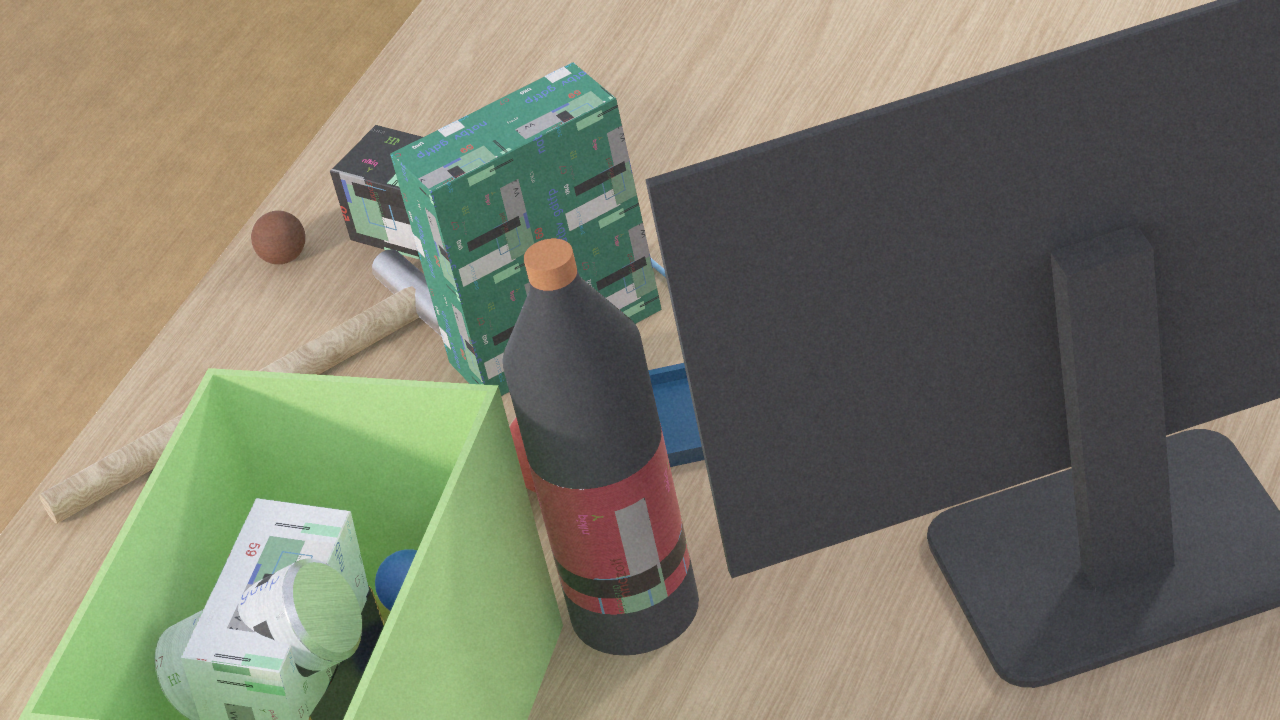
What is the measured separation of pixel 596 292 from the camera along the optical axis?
179.1cm

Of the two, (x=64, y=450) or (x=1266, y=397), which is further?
(x=64, y=450)

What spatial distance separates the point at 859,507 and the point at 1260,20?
391 mm

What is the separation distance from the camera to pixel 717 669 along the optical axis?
6.265 ft

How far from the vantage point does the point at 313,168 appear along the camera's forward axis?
2.402 m

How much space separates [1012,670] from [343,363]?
24.18 inches

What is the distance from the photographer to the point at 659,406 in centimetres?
210.7

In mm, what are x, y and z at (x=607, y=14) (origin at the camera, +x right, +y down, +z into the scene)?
(-28, -296, 2498)

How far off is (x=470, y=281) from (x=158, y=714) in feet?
1.360

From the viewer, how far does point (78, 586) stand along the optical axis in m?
2.072

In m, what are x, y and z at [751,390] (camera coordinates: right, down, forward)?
(0.066, 0.018, 1.737)

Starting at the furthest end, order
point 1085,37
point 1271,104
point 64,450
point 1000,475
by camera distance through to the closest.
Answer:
point 64,450 → point 1085,37 → point 1000,475 → point 1271,104

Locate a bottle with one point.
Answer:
[598, 460]

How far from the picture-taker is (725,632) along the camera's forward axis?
1933mm

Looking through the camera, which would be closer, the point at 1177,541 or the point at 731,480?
the point at 731,480

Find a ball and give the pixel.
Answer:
(278,237)

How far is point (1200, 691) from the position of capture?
1.827 meters

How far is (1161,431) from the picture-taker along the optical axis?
5.961ft

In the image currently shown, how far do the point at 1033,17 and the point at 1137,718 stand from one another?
0.763 meters
